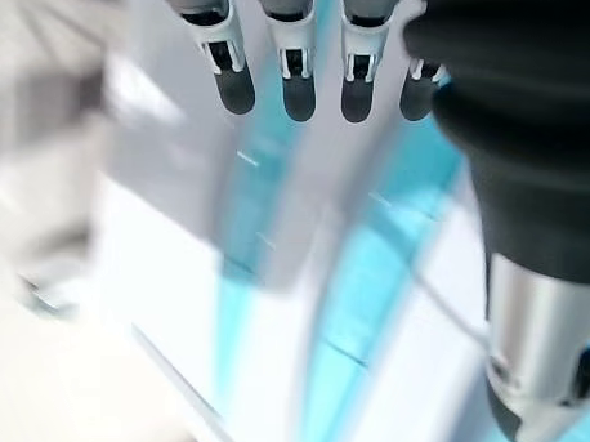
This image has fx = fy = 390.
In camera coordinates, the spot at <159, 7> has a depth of 37.7cm.
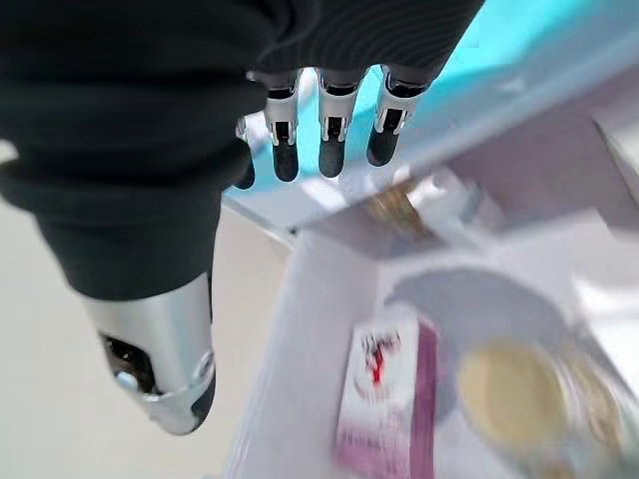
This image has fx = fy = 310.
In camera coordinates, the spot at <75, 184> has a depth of 4.6cm.
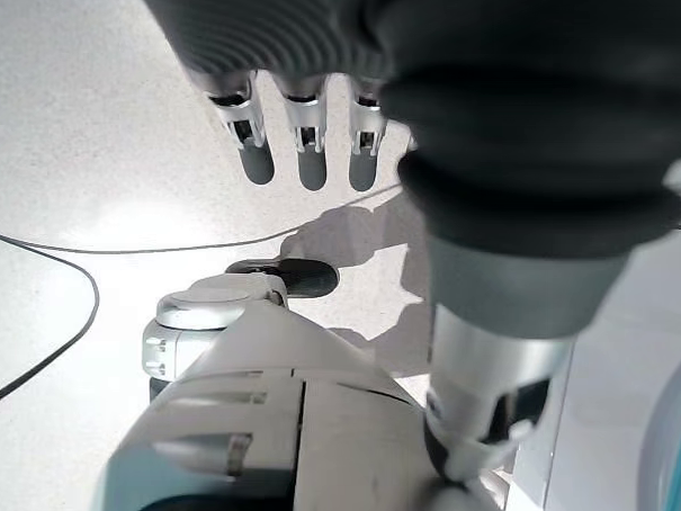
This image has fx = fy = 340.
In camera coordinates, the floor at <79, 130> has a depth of 54.2cm.
